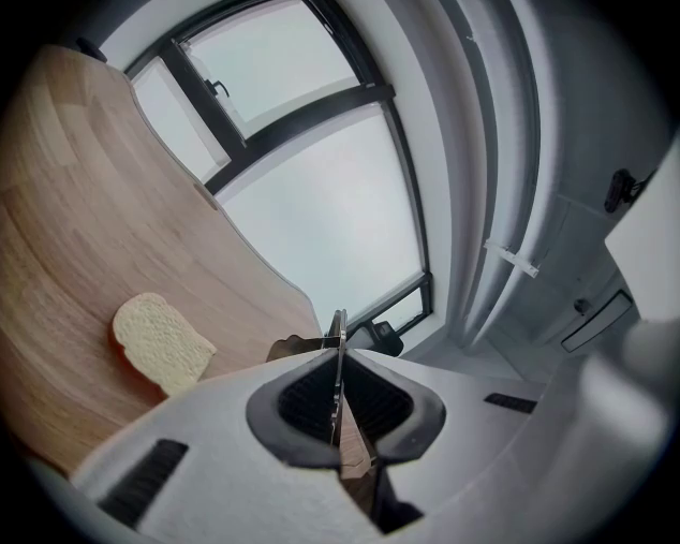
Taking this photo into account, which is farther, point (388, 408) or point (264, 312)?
point (264, 312)

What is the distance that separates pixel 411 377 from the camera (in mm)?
62

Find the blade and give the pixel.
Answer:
(341, 332)

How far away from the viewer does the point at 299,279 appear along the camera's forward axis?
1218 millimetres

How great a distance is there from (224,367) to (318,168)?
0.978m

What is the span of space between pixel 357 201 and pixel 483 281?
1338 millimetres

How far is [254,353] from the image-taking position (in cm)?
28.8

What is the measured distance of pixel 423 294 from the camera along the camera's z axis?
1.868m

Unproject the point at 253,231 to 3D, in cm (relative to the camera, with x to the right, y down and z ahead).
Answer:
(-52.6, -24.8, 90.2)

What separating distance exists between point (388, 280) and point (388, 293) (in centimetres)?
19.0

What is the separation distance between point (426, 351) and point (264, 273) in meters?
3.167

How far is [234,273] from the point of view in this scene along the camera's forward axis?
0.383 meters

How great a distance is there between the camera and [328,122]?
0.681 metres

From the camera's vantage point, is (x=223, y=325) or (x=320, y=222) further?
(x=320, y=222)

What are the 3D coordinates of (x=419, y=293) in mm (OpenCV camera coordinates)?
(988, 268, 1878)

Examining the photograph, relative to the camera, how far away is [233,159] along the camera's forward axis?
58.3 cm

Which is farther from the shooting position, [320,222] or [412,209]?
[412,209]

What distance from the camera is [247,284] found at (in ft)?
1.348
